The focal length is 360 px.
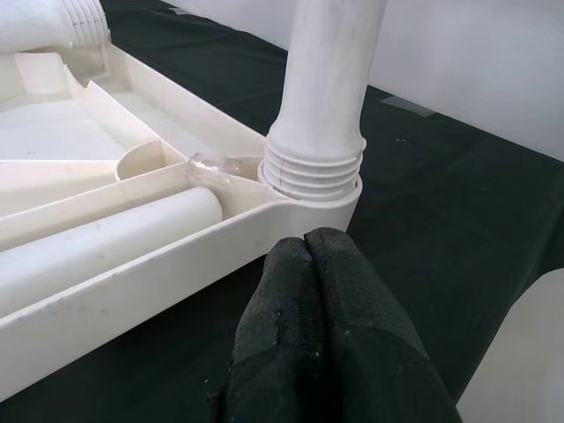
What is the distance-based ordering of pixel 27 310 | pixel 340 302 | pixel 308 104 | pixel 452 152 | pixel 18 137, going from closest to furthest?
pixel 340 302
pixel 27 310
pixel 308 104
pixel 18 137
pixel 452 152

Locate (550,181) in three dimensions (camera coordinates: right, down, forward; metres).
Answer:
(0.249, -0.030, 0.332)

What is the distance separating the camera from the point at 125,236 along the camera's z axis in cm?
16.4

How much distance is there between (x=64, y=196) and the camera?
8.03 inches

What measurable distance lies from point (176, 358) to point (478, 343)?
15.7cm

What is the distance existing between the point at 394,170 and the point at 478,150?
12.1cm

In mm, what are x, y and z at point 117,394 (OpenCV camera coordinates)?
(-72, 78, 152)

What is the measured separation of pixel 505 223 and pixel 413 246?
0.297ft

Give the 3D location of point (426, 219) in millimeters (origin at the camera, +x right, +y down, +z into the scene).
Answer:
(104, 5, 261)

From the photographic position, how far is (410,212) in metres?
0.265

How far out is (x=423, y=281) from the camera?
0.215m

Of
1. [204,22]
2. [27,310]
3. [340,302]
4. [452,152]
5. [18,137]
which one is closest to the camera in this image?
[340,302]

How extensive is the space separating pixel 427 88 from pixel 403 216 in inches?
9.78

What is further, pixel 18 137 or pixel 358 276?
pixel 18 137

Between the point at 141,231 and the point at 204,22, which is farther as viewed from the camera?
the point at 204,22

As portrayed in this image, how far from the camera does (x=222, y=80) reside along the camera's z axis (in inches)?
16.79

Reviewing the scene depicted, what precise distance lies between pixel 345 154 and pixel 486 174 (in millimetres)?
213

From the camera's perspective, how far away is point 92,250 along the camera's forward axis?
0.155 metres

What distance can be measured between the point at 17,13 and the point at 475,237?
1.336 feet

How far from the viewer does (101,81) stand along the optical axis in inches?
14.59

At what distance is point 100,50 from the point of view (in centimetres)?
35.6

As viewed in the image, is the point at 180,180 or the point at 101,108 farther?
the point at 101,108

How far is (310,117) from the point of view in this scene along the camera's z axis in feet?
0.560
